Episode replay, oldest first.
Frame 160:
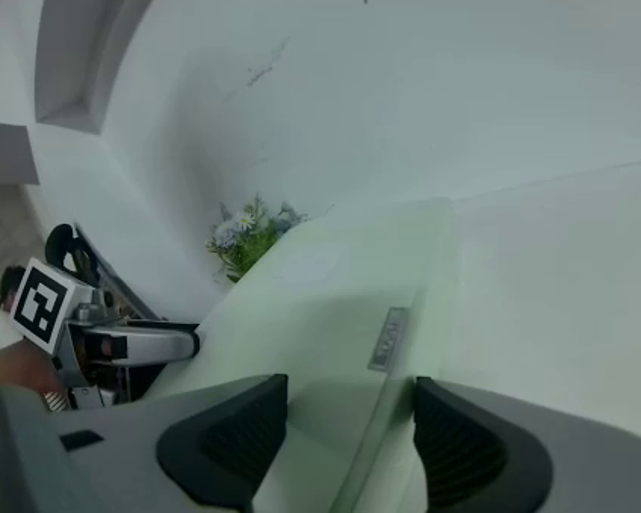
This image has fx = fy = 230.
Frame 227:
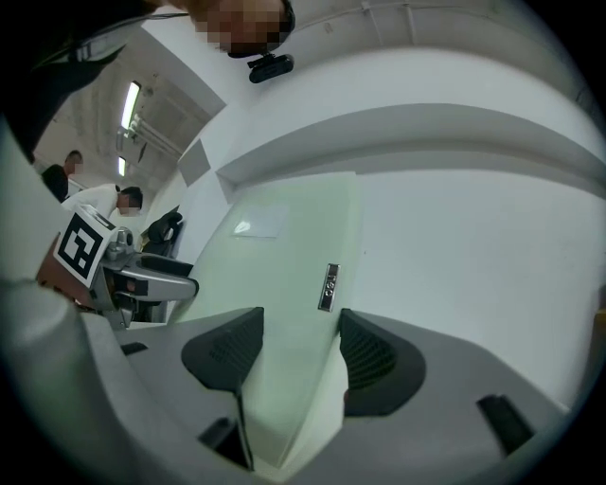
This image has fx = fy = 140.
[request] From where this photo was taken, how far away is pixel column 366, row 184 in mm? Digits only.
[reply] 448
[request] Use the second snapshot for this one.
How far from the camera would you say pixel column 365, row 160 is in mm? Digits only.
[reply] 478
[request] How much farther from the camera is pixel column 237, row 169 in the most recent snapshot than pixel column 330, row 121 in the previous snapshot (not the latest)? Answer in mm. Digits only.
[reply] 417
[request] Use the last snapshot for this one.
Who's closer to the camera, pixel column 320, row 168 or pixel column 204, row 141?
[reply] pixel column 320, row 168
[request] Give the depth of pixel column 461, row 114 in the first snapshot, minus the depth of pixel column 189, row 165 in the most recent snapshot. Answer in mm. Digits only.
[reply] -553
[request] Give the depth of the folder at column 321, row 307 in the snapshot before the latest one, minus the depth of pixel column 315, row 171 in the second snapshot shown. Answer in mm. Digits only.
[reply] -440
